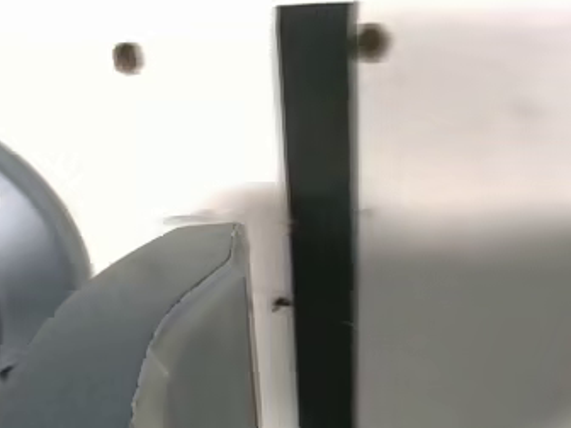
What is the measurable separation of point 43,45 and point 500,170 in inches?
5.03

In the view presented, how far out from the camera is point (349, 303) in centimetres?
20.2

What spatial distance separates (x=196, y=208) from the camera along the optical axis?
0.197 metres

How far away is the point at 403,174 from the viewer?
18.5 centimetres

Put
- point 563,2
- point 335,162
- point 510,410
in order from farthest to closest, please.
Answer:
1. point 510,410
2. point 335,162
3. point 563,2

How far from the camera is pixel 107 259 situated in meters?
0.207

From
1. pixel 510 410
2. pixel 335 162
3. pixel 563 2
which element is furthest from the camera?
pixel 510 410

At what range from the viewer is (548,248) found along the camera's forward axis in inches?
7.41

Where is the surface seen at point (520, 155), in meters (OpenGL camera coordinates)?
(0.061, 0.015, -0.179)

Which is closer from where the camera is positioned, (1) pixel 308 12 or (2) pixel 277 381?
(1) pixel 308 12

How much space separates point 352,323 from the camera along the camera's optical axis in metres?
0.205

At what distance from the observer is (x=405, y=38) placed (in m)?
0.172

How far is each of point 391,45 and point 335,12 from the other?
16mm

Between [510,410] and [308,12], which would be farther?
[510,410]

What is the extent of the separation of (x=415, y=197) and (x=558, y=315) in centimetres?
5.5

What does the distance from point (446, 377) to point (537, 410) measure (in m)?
0.031

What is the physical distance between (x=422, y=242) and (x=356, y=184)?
0.026 meters

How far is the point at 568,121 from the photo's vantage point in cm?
17.5

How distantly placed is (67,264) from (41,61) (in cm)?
6.0

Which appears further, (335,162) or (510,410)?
(510,410)

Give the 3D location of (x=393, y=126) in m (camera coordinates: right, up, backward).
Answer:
(0.028, 0.023, -0.180)

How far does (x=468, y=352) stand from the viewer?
0.204 meters

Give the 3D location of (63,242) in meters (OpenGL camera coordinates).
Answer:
(-0.068, -0.009, -0.199)
